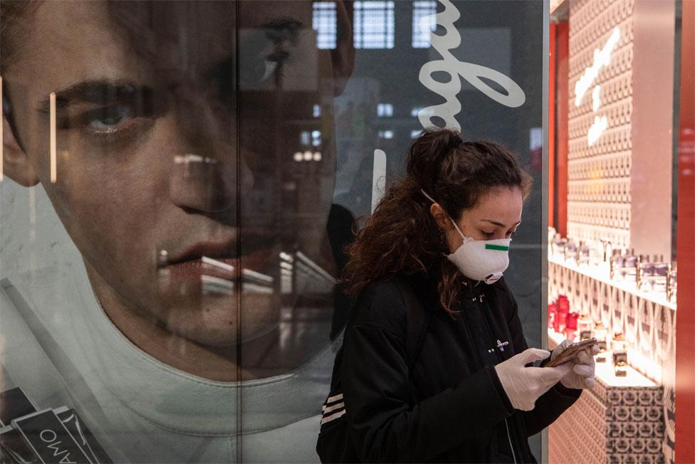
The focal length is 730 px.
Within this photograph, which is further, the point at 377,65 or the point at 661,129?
the point at 661,129

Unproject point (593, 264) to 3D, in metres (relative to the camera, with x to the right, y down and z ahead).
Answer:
(1.55, 0.20, 4.58)

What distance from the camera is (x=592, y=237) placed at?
5.15 metres

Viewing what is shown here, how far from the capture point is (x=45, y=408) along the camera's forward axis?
2.74 m

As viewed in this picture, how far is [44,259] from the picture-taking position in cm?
270

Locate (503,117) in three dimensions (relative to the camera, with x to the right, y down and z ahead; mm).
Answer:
(555, -407, 2596)

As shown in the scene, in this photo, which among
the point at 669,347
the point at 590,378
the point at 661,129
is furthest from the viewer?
the point at 661,129

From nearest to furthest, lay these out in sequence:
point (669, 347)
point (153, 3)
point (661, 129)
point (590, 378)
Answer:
point (590, 378) → point (153, 3) → point (669, 347) → point (661, 129)

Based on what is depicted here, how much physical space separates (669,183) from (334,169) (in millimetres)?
2575

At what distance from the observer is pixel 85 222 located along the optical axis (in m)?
2.68

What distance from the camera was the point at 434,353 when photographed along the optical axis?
4.54 ft

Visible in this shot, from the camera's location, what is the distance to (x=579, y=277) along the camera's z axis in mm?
4641

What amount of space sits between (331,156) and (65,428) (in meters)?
1.43

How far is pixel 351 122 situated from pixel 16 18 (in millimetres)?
1267

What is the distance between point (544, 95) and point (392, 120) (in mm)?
544

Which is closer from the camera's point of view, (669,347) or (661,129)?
(669,347)

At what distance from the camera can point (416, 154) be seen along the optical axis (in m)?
1.51

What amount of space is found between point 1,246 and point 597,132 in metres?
3.85

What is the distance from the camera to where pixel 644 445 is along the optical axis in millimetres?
3270

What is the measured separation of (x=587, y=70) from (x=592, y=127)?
16.1 inches

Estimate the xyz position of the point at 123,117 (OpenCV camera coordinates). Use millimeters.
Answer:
(-809, -414, 2627)

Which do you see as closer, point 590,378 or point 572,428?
point 590,378

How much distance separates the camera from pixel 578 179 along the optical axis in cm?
557
